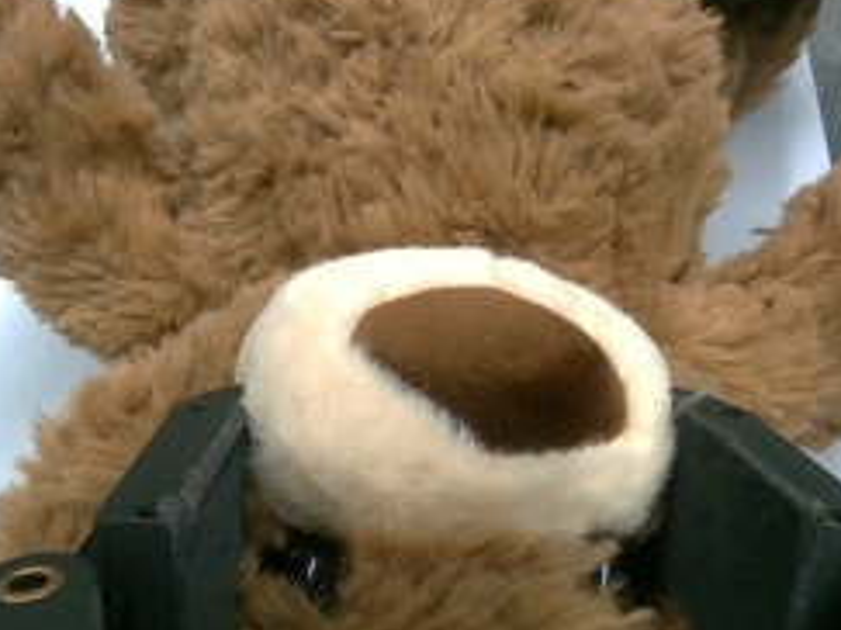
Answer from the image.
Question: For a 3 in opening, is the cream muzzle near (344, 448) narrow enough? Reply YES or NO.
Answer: YES.

